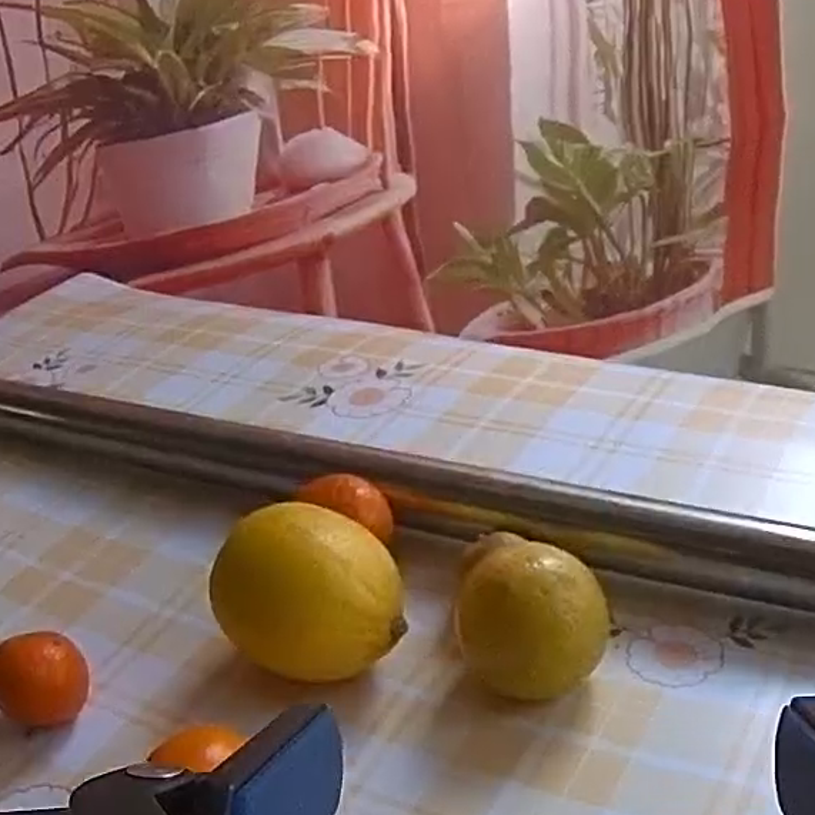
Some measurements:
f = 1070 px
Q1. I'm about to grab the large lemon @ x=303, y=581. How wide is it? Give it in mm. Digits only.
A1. 61

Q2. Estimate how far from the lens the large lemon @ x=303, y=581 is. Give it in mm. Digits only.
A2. 310

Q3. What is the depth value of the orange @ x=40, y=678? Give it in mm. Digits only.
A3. 305

